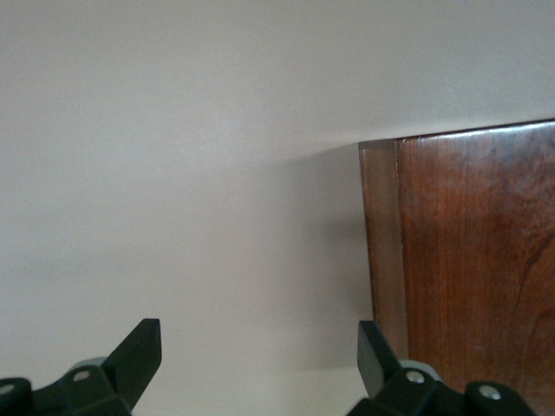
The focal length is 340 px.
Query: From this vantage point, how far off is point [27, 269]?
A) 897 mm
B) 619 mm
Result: B
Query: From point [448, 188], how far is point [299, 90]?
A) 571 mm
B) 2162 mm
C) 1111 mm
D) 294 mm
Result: D
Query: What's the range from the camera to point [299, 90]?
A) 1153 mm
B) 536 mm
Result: B
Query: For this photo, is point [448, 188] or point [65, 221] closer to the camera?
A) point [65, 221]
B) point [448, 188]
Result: B
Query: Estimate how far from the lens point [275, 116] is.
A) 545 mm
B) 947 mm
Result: A
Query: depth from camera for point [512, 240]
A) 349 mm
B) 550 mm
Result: A
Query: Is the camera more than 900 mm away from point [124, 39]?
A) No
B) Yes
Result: A
